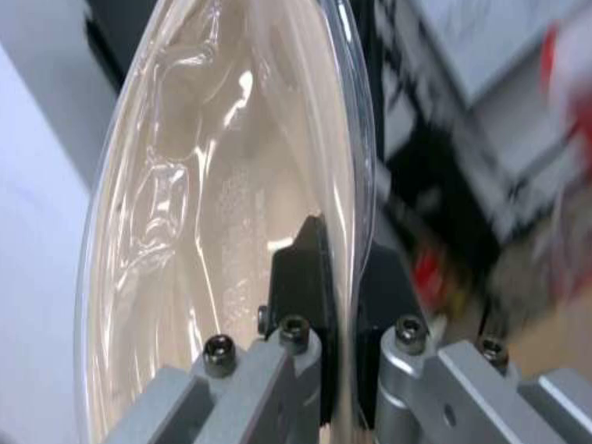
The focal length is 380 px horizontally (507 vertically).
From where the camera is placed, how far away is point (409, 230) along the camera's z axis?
247.2 cm

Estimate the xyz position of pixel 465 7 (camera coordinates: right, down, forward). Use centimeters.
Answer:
(90.1, -85.5, 199.5)

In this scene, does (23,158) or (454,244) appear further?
(454,244)

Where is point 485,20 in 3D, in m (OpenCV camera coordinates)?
(1.001, -0.799, 1.985)

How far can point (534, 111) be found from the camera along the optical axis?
2218 millimetres

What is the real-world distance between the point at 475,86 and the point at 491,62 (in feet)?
0.384

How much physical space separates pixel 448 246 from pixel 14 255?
2273 mm

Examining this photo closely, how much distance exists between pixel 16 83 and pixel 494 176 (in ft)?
7.679

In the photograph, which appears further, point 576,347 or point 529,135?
point 529,135

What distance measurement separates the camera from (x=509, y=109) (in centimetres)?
224.0

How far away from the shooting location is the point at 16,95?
27.03 inches

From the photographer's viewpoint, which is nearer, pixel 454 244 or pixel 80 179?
pixel 80 179

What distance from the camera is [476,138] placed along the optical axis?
222.7cm

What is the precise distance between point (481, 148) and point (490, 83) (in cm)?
31.1

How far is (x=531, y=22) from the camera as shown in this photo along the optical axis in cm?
194.4

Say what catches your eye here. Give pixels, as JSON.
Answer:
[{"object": "bowl", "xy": [219, 179]}]

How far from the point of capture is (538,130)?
2236 millimetres

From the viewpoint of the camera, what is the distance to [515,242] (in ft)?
7.708
